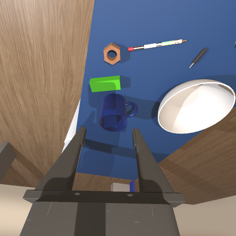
Query: What's the distance to the mug at x=117, y=107 from the camera position?
Result: 350 mm
Query: What's the distance to the plug at x=198, y=56 from the camera position?
Result: 306 mm
Query: What's the distance to the nut at x=109, y=58 from the camera position?
Result: 306 mm
Query: What's the distance to the bowl at x=195, y=106 from the camera position?
Result: 420 mm
Query: What's the distance to point x=105, y=55 from the camera position?
Result: 294 mm
Query: What's the distance to the pencil at x=156, y=44 from the camera position?
Result: 289 mm
